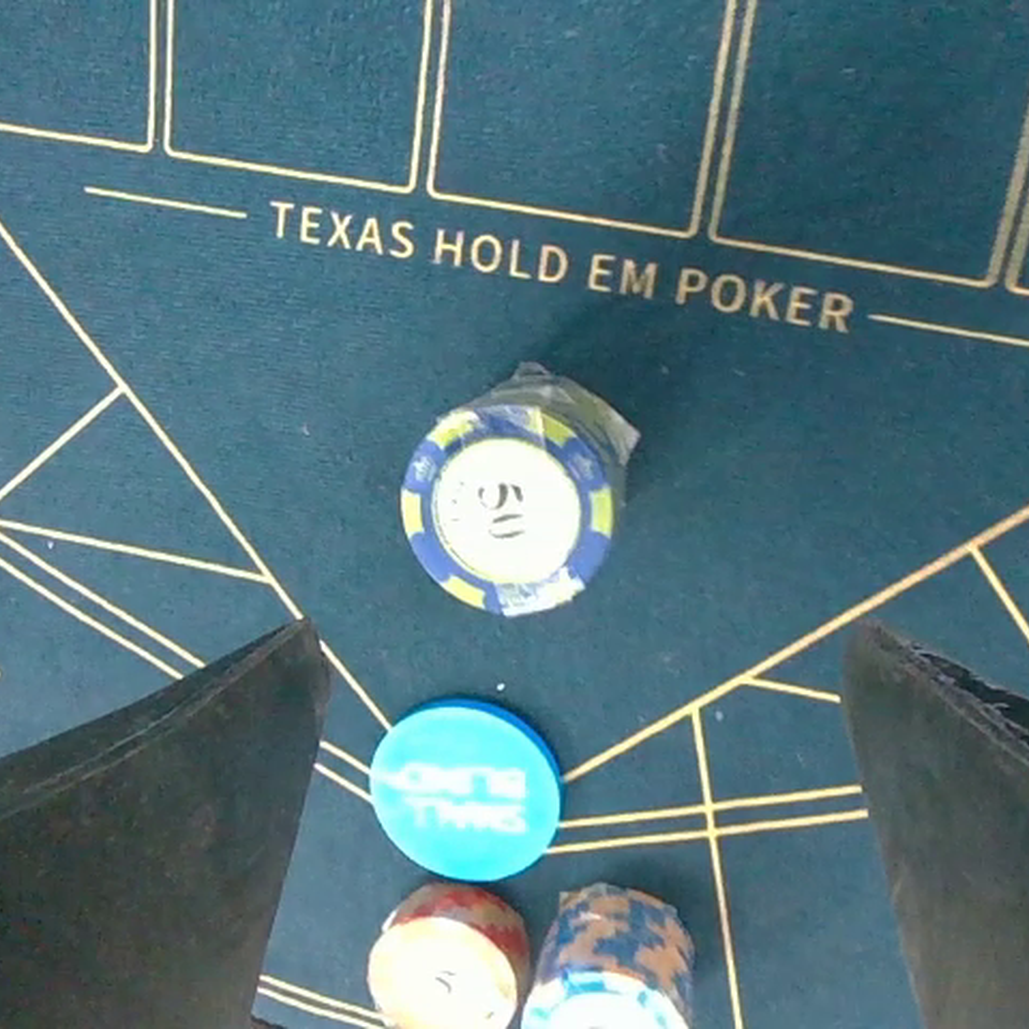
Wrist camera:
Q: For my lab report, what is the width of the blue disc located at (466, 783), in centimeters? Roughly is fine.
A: about 5 cm
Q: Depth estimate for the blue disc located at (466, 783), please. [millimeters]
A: about 236 mm
